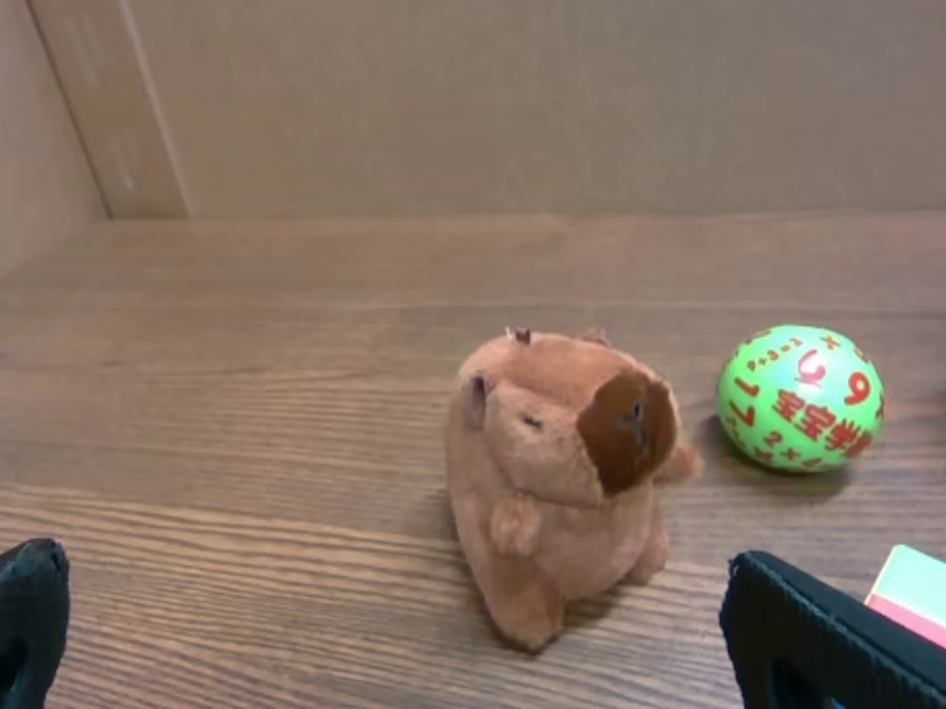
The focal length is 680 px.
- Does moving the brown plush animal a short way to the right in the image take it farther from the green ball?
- no
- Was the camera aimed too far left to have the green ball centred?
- yes
